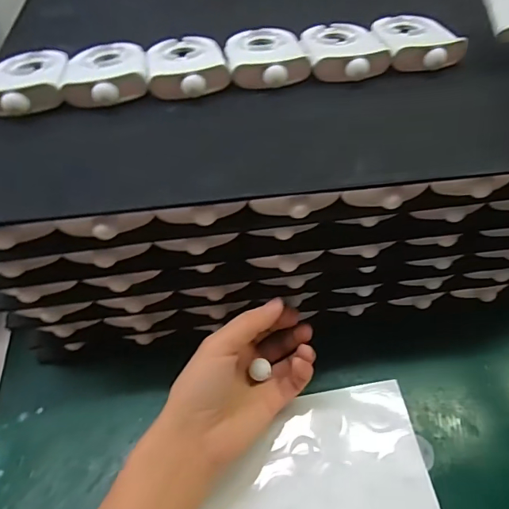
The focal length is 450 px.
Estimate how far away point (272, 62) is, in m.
0.34
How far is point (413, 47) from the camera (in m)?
0.35
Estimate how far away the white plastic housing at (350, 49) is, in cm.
34.9
